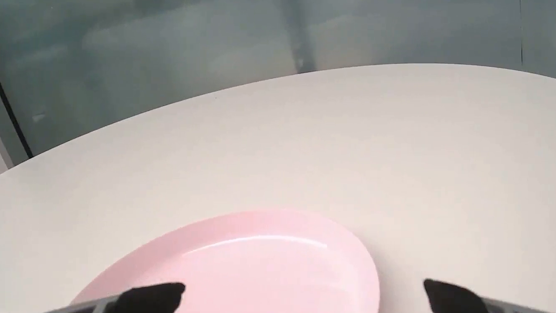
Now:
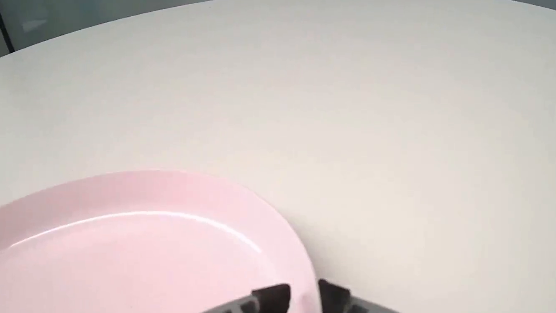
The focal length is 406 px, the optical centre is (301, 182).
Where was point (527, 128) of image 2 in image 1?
[488, 171]
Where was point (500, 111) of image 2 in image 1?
[467, 160]
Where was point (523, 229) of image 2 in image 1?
[488, 245]
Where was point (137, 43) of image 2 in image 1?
[159, 134]
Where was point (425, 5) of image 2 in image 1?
[400, 72]
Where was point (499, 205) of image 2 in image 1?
[470, 232]
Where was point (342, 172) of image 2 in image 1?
[354, 223]
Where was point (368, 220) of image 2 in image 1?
[379, 255]
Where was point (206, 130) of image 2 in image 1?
[243, 204]
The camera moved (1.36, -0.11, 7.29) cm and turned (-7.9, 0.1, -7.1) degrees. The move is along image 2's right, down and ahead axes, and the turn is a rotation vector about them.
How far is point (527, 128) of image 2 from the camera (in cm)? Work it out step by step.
Same point in image 1: (488, 171)
Lens distortion: too large to triangulate
Depth ~ 22.5 cm
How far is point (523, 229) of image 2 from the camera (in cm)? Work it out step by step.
Same point in image 1: (488, 245)
Lens distortion: too large to triangulate
Depth ~ 15.9 cm
